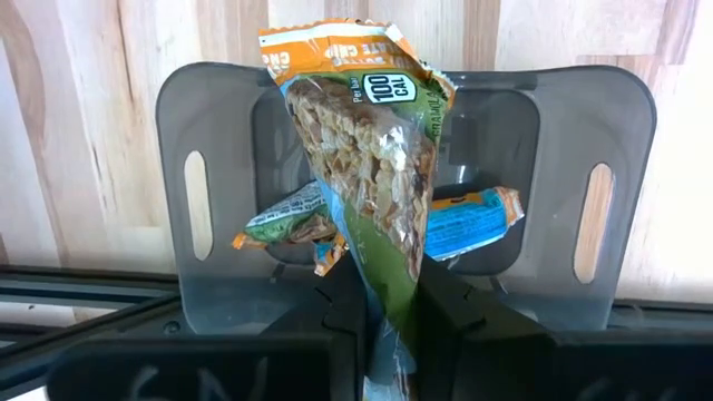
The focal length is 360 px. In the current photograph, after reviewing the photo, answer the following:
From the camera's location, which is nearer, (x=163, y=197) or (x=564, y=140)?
(x=564, y=140)

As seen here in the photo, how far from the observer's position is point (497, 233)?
0.201m

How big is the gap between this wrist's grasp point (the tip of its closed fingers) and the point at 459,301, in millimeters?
42

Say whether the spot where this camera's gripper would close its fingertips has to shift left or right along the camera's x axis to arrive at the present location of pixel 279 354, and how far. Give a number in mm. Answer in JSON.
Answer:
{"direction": "left", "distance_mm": 18}

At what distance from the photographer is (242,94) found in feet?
0.729

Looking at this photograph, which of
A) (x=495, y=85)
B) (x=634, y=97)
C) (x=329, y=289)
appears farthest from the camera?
(x=495, y=85)

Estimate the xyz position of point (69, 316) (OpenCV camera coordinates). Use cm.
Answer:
(-21.6, 9.1, 27.2)

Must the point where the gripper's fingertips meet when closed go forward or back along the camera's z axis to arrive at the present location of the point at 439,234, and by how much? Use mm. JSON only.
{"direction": "forward", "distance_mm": 92}

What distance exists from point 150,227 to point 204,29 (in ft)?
0.460

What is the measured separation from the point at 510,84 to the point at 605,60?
2.01 inches

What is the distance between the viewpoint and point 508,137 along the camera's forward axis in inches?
8.41

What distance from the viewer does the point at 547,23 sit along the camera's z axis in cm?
19.5

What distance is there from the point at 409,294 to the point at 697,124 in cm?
22.7

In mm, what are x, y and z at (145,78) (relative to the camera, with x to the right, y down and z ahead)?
(-131, -75, 227)

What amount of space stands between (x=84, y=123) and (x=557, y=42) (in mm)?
297

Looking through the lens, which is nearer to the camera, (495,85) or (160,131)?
(160,131)

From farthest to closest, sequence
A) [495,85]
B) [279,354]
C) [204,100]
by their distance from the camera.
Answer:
[495,85]
[204,100]
[279,354]

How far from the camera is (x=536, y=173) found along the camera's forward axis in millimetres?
217

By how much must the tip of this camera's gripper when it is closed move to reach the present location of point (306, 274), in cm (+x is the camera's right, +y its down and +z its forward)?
(-4.2, 3.3, 13.6)

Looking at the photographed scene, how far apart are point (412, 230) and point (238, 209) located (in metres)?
0.191

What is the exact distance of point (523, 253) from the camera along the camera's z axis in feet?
0.763

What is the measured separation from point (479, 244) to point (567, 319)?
0.295 feet

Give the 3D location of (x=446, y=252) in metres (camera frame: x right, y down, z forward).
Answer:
(0.052, 0.031, 0.204)

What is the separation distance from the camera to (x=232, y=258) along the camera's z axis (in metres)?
0.219

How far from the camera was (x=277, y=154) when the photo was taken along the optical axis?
230mm

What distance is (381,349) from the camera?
0.080 m

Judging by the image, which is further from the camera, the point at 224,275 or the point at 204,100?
the point at 224,275
